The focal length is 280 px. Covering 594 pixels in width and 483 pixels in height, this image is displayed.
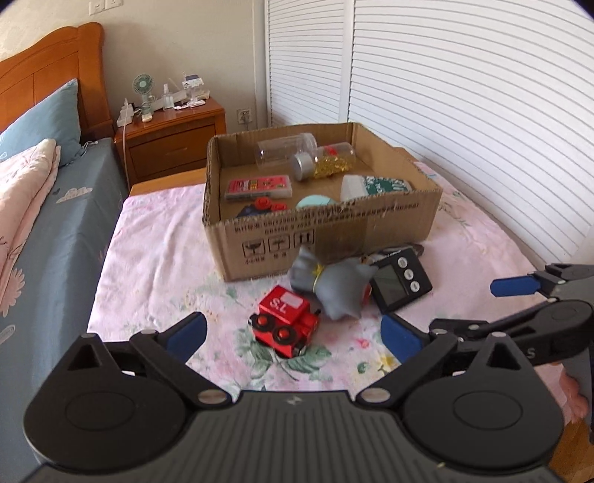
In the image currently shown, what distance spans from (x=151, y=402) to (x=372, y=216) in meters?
0.250

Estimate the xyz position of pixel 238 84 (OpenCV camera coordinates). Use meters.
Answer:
(-0.304, -0.910, 1.304)

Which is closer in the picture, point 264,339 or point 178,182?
point 264,339

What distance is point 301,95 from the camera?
106.9 cm

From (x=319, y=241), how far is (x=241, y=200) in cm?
13.3

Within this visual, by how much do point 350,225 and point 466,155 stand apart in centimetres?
42.0

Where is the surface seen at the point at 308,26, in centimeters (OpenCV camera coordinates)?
(5.8, -85.2, 79.8)

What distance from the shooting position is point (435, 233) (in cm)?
33.2

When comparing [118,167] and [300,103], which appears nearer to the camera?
[118,167]

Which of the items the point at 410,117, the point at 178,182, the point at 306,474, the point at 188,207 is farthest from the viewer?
the point at 410,117

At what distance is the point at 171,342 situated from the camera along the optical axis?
10.1 centimetres

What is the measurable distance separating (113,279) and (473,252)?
0.452m

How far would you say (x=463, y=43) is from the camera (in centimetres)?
35.4

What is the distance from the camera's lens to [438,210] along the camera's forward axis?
1.211 ft

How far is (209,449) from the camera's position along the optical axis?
0.137 ft

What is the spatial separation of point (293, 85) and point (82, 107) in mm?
973

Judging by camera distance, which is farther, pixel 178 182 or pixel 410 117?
pixel 410 117

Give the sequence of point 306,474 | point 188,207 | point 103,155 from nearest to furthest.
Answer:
1. point 306,474
2. point 188,207
3. point 103,155

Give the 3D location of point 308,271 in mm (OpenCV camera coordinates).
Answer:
(13, 19, 240)

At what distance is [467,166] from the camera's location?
0.488 metres

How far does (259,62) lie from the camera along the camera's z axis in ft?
4.088

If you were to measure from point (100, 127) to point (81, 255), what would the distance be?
818 millimetres

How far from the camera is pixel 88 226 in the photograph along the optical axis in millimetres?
543
